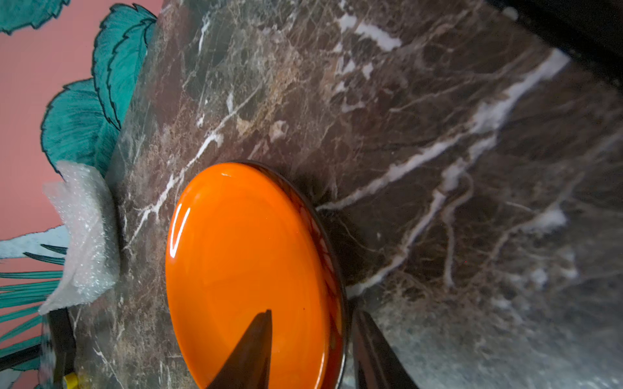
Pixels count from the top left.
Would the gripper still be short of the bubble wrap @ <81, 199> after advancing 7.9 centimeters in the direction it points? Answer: yes
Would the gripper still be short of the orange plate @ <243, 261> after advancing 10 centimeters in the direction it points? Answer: no
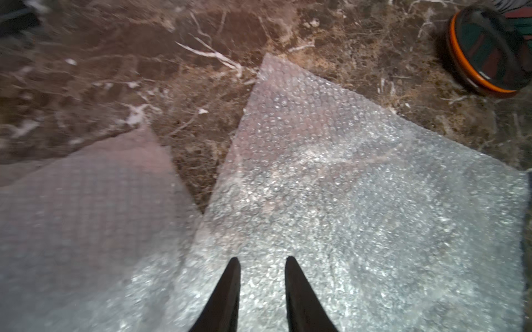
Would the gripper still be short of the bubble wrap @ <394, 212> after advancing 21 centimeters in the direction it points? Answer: no
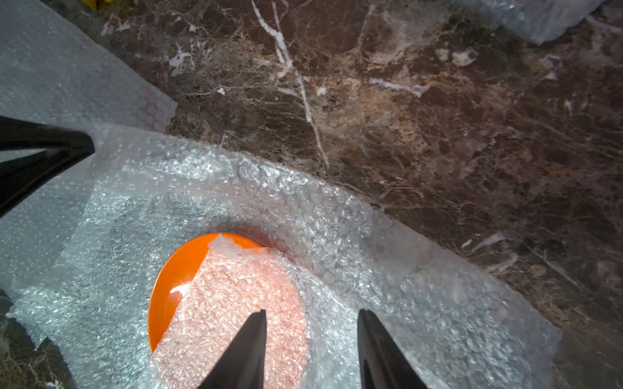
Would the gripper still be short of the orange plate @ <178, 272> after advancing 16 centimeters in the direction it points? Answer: no
